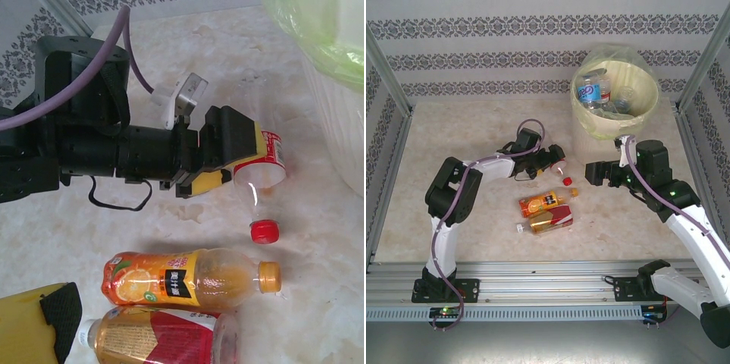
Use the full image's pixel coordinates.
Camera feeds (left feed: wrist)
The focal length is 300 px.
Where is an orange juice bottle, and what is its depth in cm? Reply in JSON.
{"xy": [187, 281], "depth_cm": 30.4}
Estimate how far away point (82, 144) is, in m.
0.263
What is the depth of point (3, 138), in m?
0.219
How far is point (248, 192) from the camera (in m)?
0.372
